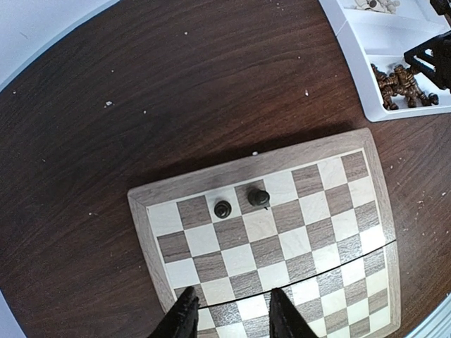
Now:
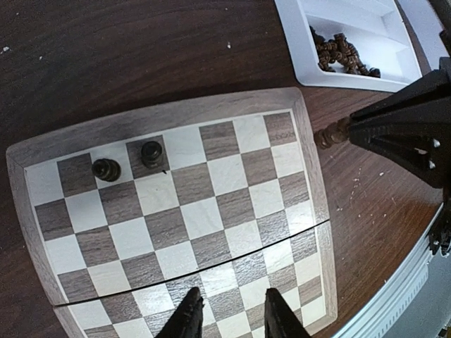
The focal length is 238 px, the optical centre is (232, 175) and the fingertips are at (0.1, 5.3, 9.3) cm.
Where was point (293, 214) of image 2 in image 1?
[366, 236]
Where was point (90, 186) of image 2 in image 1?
[206, 221]
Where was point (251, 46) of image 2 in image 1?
[325, 91]
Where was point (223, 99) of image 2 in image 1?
[309, 146]
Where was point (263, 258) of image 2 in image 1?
[341, 273]
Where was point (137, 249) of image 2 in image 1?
[243, 268]
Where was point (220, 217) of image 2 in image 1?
[309, 241]
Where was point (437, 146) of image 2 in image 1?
out of view
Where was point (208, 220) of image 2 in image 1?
[300, 244]
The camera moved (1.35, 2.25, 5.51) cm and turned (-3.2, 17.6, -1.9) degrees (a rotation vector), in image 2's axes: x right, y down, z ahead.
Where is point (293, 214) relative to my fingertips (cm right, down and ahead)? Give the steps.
Same point in image 1: (366, 236)
Lens distortion: too large to triangulate
Estimated depth ≈ 22.2 cm
Right of the camera ≈ 5.9 cm
Down from the camera ≈ 3.7 cm
Offset = (right, down, depth) - fingertips = (5.9, 3.7, 22.2) - (0.1, 5.3, 9.3) = (5.8, -1.6, 12.9) cm
Would the fingertips close on that exact spot? no
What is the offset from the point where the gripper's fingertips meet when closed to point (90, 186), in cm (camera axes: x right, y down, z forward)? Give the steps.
Same point in image 1: (206, 221)
Lens distortion: too large to triangulate
Estimated depth ≈ 16.4 cm
Right of the camera ≈ -11.1 cm
Down from the camera ≈ 0.8 cm
Offset = (right, down, depth) - fingertips = (-11.1, 0.8, 16.4) - (0.1, 5.3, 9.3) = (-11.2, -4.5, 7.1) cm
Would the fingertips close on that exact spot? no
